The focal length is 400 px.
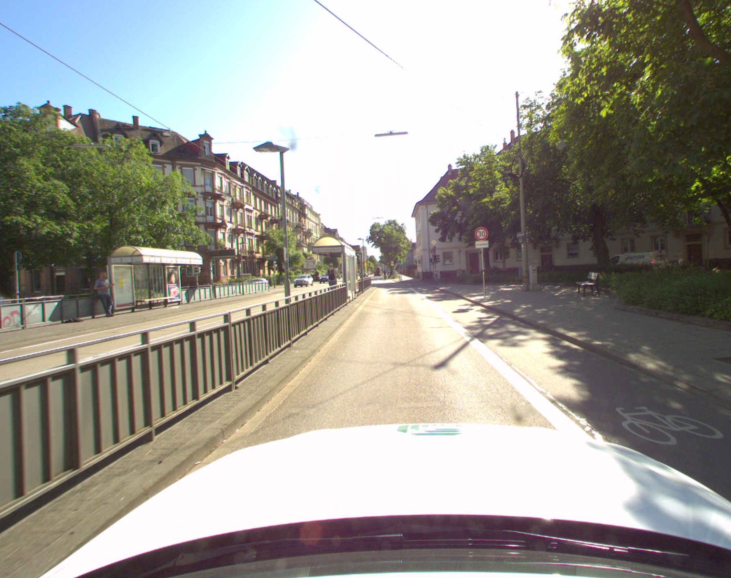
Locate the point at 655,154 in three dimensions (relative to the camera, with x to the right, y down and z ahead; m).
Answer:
(4.93, -2.24, 6.03)

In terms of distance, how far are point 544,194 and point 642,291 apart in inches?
485

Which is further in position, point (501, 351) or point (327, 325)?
point (327, 325)

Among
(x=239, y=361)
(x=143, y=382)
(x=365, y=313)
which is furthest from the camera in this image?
(x=365, y=313)

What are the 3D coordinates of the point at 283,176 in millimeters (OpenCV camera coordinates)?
(-1627, -2297, 8448)

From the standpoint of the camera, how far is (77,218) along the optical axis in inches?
1108

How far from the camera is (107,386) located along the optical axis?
3348mm

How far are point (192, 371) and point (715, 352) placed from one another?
7.10m

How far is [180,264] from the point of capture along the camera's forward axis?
2324 centimetres

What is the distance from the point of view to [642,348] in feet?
19.6

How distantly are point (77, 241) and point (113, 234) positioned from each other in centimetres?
529

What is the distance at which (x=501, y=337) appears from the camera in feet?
26.8

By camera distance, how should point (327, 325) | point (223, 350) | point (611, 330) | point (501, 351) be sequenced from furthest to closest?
point (327, 325) → point (611, 330) → point (501, 351) → point (223, 350)

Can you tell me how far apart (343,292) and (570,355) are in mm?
10795

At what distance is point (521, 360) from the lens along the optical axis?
6143 mm

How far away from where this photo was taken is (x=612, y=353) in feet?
19.8

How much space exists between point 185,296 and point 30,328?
9.73 m

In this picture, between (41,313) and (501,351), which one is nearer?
(501,351)

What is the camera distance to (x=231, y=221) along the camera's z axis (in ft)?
191

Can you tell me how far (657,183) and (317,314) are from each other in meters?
15.5

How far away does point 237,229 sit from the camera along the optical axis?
58.5 meters

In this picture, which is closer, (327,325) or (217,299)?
(327,325)

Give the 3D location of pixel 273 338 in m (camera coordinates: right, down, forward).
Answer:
(-1.47, 0.81, 6.94)
